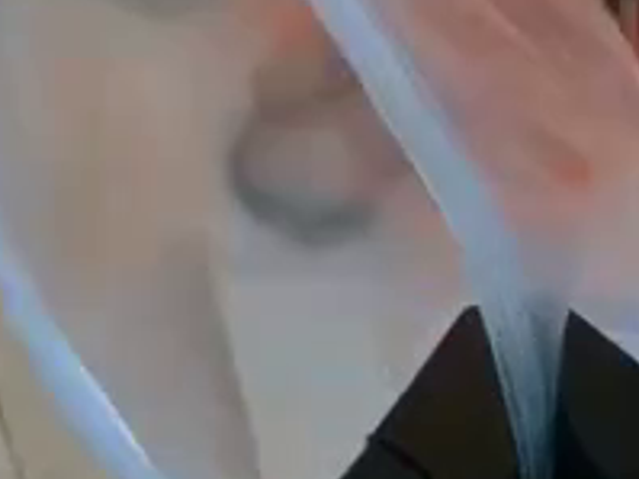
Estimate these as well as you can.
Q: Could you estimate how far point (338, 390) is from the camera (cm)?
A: 33.2 centimetres or so.
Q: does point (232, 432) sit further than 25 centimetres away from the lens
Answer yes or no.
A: yes
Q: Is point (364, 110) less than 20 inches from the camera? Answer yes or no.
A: yes
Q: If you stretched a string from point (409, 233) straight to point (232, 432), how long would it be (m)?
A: They're about 0.084 metres apart.
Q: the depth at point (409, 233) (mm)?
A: Roughly 321 millimetres from the viewpoint.
